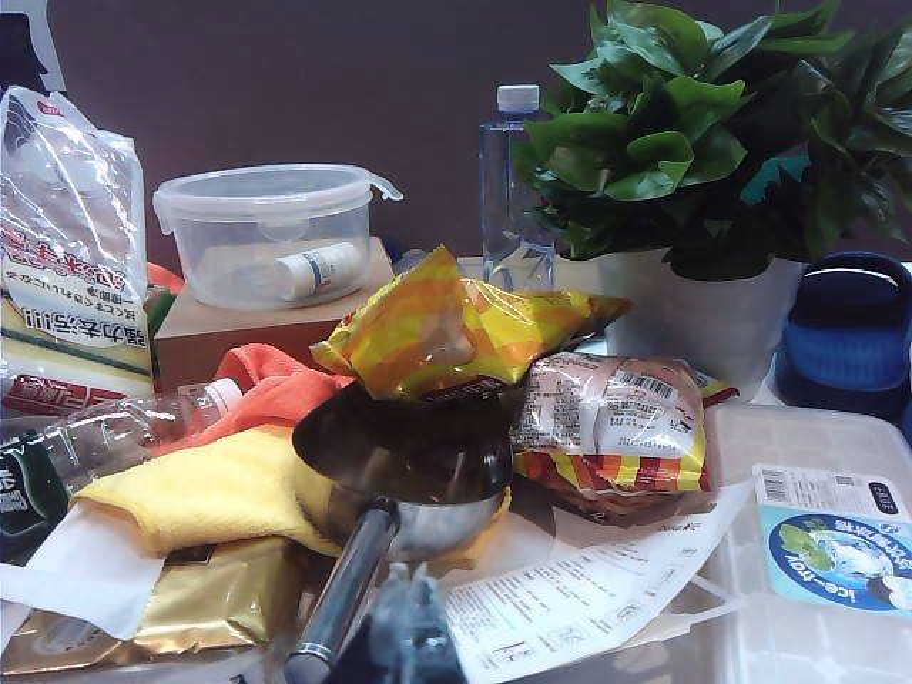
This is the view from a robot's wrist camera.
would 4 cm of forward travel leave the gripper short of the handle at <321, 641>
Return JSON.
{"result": true}
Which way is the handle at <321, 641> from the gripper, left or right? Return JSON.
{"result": "left"}
